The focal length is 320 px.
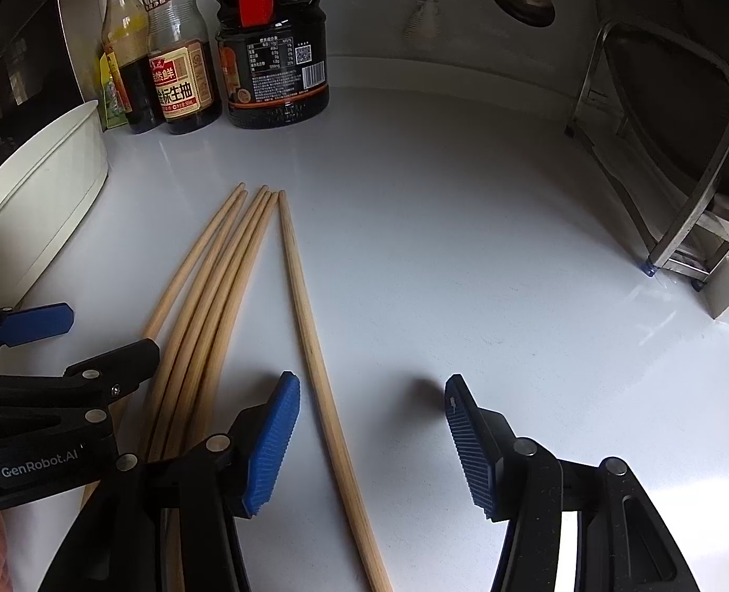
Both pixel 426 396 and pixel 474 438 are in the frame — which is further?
pixel 426 396

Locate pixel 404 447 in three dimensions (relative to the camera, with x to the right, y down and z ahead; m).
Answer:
(0.015, 0.056, 0.111)

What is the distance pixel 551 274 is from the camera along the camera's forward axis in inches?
6.30

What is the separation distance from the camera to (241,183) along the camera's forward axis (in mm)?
204

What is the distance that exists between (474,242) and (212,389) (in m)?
0.152

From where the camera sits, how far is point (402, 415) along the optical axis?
0.119m

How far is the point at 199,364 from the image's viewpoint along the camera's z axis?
125mm

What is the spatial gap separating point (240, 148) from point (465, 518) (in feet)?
0.951

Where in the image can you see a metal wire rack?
(676, 161)

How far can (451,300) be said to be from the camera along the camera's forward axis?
0.490 feet

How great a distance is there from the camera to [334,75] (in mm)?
317

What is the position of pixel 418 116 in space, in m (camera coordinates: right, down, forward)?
(0.051, -0.171, 0.271)

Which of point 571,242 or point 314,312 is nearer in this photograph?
point 314,312

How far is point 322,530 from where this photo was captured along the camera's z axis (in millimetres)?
92

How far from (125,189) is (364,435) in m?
0.282

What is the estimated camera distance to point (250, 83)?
0.723 ft

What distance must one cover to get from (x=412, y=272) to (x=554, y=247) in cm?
9.6
